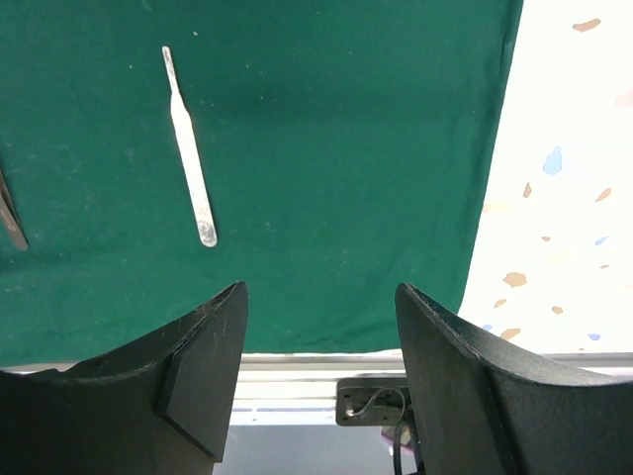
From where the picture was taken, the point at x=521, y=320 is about 333 mm away.
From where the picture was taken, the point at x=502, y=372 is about 63 mm away.
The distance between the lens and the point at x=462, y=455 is 78 mm.
